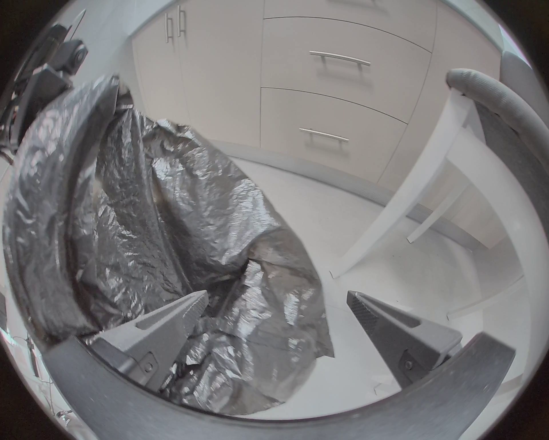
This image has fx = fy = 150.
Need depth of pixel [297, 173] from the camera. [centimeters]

63.8 cm

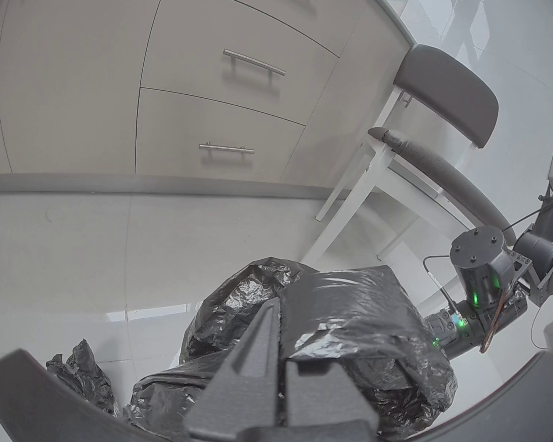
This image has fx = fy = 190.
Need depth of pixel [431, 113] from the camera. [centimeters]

73.4 cm

